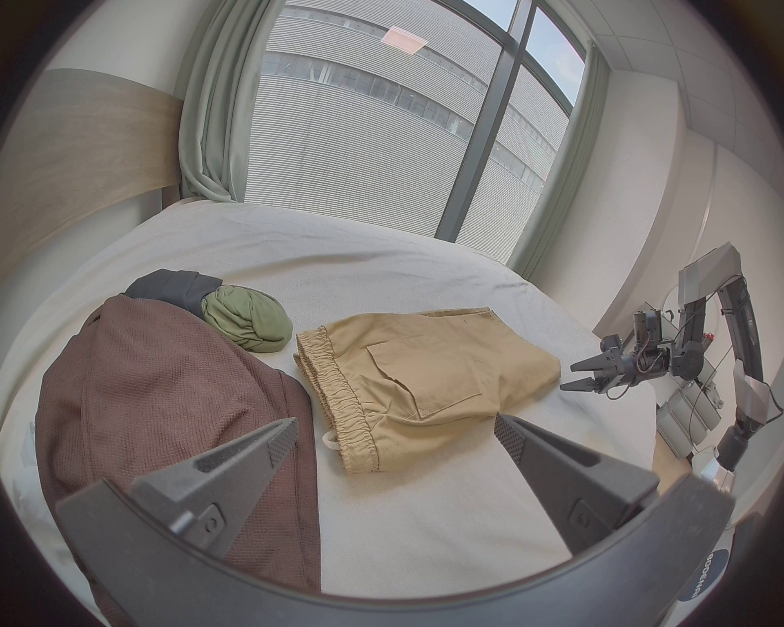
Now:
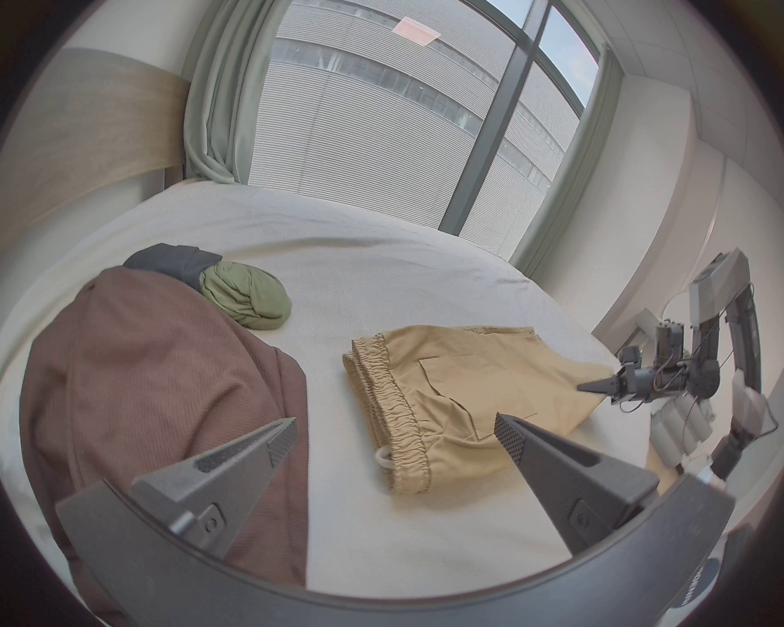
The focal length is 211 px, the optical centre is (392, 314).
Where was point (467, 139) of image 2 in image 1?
[459, 145]
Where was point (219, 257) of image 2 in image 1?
[220, 281]
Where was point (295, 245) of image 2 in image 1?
[293, 263]
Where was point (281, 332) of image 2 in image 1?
[283, 354]
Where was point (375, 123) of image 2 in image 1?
[366, 135]
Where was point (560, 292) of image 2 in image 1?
[559, 291]
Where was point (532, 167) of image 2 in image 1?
[525, 168]
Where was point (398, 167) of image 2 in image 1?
[391, 178]
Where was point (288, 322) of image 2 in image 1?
[289, 344]
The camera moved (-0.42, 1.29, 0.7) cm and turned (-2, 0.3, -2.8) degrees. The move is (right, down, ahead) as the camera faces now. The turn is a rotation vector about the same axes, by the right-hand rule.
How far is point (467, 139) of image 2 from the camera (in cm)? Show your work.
In image 1: (459, 145)
Lens distortion: too large to triangulate
Estimated depth ≈ 109.7 cm
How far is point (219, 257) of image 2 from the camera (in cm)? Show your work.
In image 1: (220, 281)
Lens distortion: too large to triangulate
Estimated depth ≈ 25.5 cm
